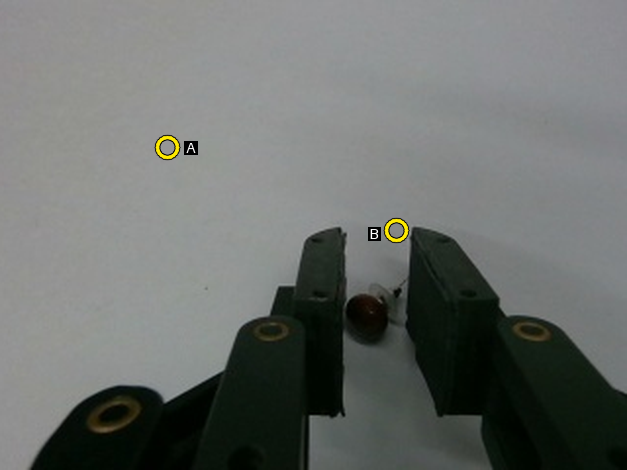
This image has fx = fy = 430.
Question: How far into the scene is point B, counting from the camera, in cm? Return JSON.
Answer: {"result_cm": 12.1}

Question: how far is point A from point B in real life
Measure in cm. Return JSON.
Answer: {"result_cm": 8.1}

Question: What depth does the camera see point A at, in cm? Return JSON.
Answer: {"result_cm": 14.5}

